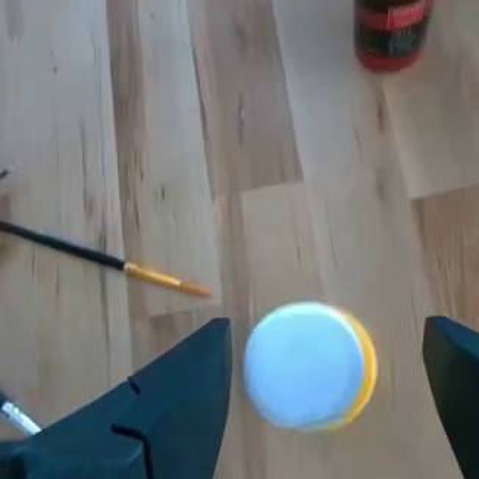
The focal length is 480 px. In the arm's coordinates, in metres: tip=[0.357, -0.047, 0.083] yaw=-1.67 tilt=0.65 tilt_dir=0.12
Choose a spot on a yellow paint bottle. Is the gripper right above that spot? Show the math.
Yellow paint bottle: pixel (309, 366)
Going straight down, the gripper lands at: (338, 334)
Error right in the image ≈ -0.007 m
Error up in the image ≈ -0.008 m
Image right, in the arm's axes = (cos(yaw), sin(yaw)) = (cos(-1.67), sin(-1.67)) = (-0.099, -0.995)
Image up, in the arm's axes = (-sin(yaw), cos(yaw)) = (0.995, -0.099)
Move = error right × image right + error up × image up = -0.007 × (-0.099, -0.995) + (-0.008) × (0.995, -0.099) = (-0.007, 0.008) m
New position = tip + move = (0.357, -0.047) + (-0.007, 0.008) = (0.350, -0.039) m
Distance to move = √((-0.007)² + 0.008²) = 0.011 m
Lined up (within 0.02 m)? 0.011 < 0.02, so yes
